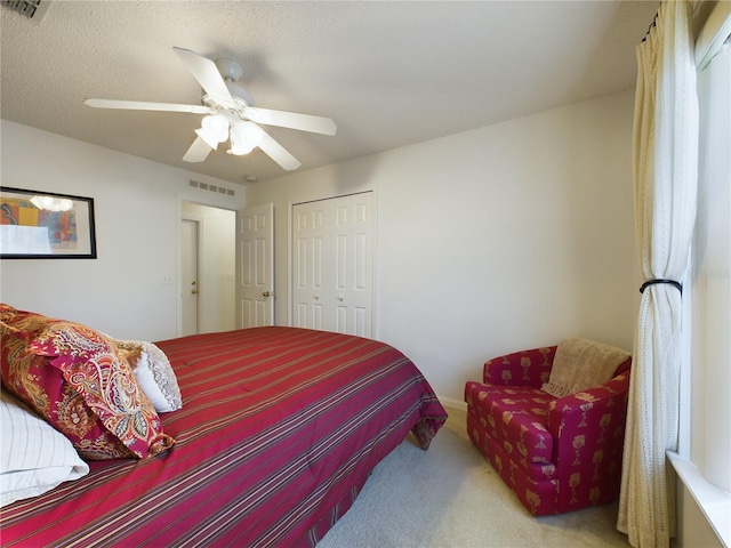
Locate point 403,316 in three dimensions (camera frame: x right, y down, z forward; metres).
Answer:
(0.39, 0.43, 3.07)

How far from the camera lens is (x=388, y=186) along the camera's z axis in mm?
3127

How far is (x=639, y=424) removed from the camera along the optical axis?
1.31 m

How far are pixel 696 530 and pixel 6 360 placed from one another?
7.85ft

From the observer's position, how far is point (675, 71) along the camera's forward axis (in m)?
1.20

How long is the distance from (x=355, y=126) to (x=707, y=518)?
9.45 feet

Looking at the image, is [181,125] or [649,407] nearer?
[649,407]

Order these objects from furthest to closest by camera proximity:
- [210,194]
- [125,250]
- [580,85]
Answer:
1. [210,194]
2. [125,250]
3. [580,85]

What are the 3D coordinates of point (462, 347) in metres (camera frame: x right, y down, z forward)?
(0.88, 0.67, 2.75)

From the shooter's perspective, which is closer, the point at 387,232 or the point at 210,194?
the point at 387,232

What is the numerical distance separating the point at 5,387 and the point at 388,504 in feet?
5.40

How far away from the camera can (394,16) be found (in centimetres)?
147

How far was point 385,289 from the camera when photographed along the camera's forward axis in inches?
125

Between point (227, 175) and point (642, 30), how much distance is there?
3.91m

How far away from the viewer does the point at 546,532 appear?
4.73ft

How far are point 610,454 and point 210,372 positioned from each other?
2067 mm

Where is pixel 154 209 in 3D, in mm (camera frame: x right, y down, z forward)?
(-2337, -716, 3352)

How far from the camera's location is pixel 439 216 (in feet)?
9.34

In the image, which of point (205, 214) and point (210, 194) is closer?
point (210, 194)

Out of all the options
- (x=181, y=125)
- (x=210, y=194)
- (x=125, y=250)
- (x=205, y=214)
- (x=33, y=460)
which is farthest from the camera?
(x=205, y=214)

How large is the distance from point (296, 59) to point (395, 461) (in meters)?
2.57

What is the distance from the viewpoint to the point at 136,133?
8.84ft

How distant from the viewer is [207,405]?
3.71ft
